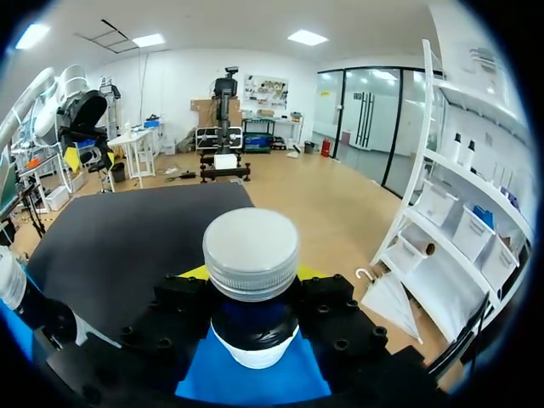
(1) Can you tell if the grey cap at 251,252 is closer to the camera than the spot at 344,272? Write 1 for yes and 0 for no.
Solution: 1
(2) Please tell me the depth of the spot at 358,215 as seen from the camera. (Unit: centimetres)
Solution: 189.9 centimetres
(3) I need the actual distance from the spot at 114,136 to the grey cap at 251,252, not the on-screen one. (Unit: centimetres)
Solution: 441.3 centimetres
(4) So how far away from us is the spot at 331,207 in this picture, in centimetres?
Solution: 202.5 centimetres
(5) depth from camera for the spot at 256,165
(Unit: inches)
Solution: 121.6 inches
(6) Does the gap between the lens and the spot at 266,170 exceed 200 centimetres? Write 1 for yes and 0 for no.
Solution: 1
